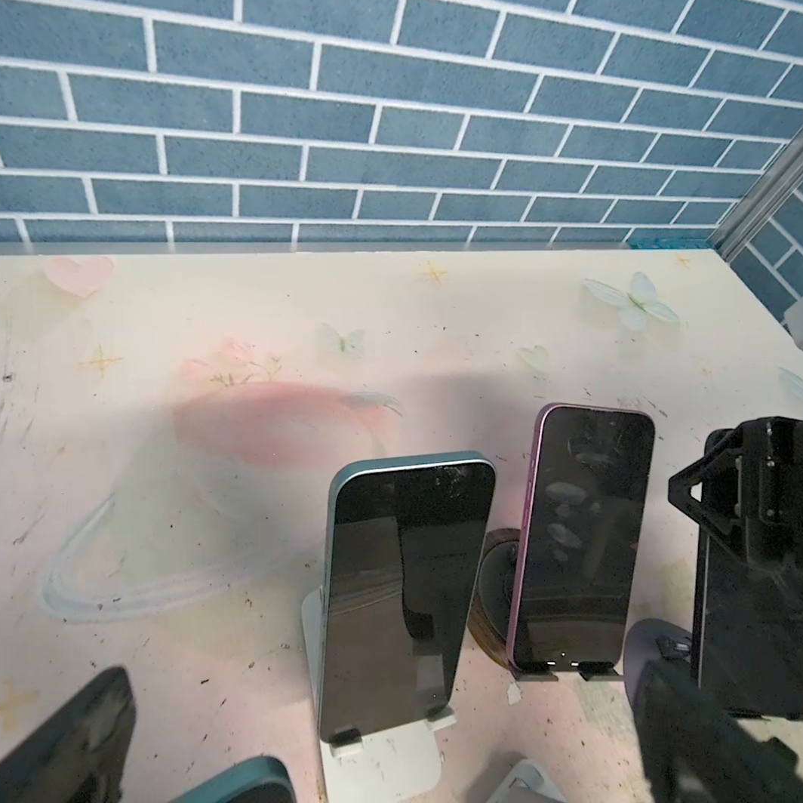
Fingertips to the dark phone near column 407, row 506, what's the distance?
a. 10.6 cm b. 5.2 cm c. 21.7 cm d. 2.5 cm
a
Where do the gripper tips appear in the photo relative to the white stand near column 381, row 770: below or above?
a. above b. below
a
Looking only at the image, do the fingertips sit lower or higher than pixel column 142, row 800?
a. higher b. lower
a
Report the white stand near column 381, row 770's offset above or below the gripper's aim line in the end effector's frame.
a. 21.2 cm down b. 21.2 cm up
a
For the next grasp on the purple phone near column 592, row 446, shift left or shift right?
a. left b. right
b
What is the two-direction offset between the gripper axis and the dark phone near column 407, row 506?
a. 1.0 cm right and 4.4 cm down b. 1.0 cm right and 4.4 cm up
a
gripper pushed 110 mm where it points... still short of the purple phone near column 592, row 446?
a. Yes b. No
a
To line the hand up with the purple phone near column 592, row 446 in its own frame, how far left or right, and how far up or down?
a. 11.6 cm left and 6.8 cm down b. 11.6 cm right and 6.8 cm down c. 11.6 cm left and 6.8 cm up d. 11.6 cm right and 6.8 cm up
b
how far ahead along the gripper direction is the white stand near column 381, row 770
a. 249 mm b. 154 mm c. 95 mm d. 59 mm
c
